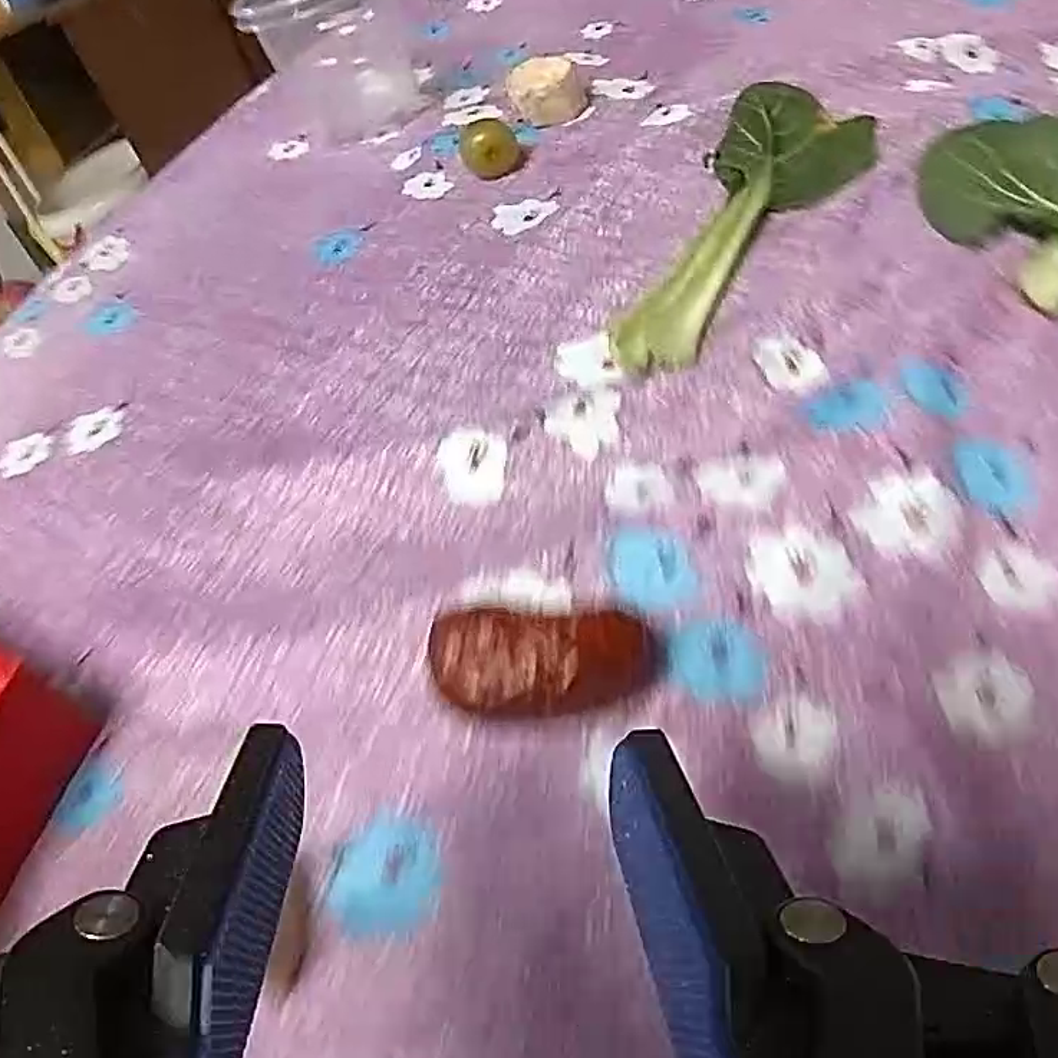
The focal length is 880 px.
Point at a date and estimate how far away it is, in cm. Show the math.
Pixel: (500, 661)
Edge pixels: (428, 661), (655, 661)
Size in the image = 655 - 428 = 227 px
Physical size ≈ 4.4 cm
Depth = focal length × physical size / size in the image = 880 × 4.4 / 227 = 17.1 cm
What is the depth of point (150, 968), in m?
0.07
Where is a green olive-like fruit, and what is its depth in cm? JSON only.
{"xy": [491, 150], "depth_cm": 31.0}
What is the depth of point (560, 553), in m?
0.20
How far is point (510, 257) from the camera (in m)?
0.28
